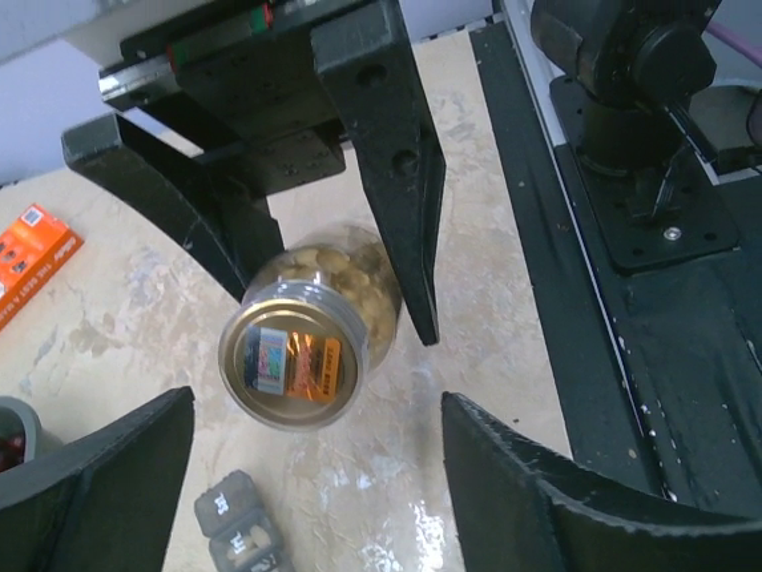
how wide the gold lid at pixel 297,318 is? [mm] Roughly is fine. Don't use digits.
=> thirty-seven millimetres
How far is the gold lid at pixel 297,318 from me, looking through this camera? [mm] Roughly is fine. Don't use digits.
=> one hundred thirty-three millimetres
